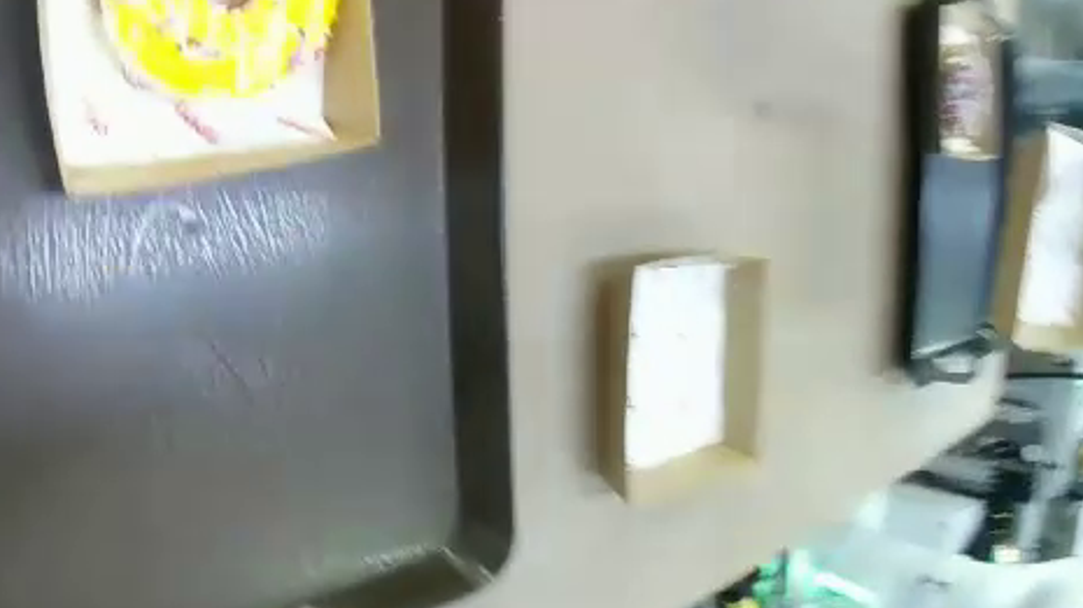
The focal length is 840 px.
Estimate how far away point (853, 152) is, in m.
0.667
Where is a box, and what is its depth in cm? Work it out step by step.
Location: (681, 317)
Edges: (681, 255), (681, 495)
Size in pixels = 495 - 255 = 240 px
True size ≈ 15.5 cm
Distance = focal length * true size / size in pixels = 840 * 15.5 / 240 = 54.2 cm
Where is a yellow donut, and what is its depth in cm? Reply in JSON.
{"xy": [206, 50], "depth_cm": 26.1}
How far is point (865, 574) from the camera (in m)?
1.025
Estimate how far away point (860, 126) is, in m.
0.671
